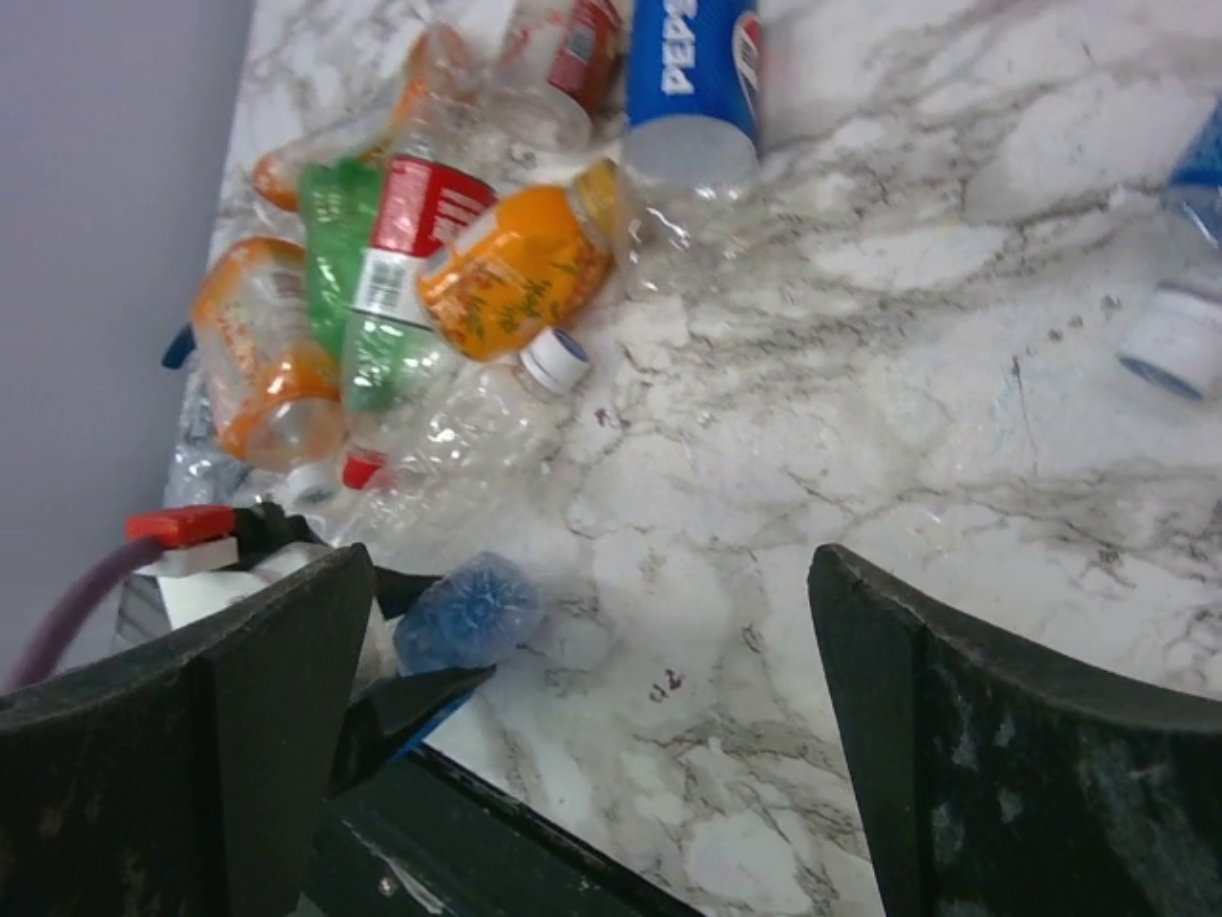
- the orange bottle at (531, 258) size along longest axis: 10.8 centimeters
- width (the orange bottle at (531, 258)): 6.2 centimeters
- estimated depth of the orange bottle at (531, 258): 36.0 centimeters
